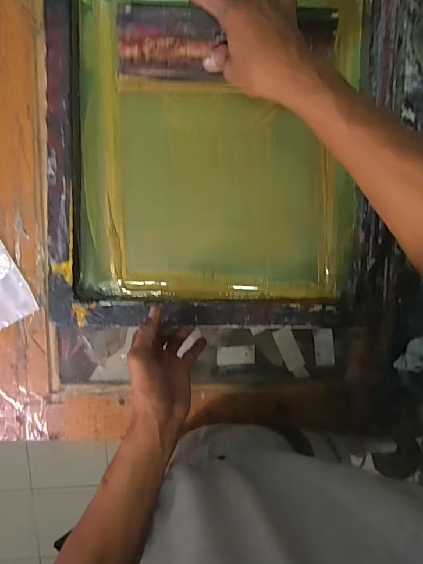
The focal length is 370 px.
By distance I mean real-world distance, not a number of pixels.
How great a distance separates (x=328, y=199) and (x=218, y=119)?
0.17 m

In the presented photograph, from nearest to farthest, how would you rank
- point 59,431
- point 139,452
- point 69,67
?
point 139,452 → point 69,67 → point 59,431

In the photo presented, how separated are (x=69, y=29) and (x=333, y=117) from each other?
1.060 feet

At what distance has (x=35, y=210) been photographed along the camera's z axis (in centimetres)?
48.3

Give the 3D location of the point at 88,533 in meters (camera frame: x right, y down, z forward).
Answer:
(-0.117, 0.237, 0.345)

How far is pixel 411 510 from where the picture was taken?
0.756 feet

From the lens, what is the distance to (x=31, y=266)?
0.49 meters

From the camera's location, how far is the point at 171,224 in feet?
1.54

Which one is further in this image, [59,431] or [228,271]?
[59,431]

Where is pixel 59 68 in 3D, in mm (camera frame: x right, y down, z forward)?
(-176, -246, 413)

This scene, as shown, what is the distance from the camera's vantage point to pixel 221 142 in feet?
1.51

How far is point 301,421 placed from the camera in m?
0.55

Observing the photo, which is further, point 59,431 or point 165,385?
point 59,431

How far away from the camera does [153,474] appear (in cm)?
37.7

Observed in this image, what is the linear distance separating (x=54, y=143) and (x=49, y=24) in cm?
13.5

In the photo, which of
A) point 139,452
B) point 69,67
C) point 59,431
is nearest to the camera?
point 139,452

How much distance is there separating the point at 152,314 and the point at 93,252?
0.12 metres

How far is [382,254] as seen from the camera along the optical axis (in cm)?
45.3

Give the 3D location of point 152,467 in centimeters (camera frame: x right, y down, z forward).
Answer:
(-6.1, 18.9, 37.6)

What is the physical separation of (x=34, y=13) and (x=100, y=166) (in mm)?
208

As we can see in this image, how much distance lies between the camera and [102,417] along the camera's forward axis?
1.742 feet

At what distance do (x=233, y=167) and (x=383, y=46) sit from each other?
220 mm

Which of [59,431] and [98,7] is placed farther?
[59,431]
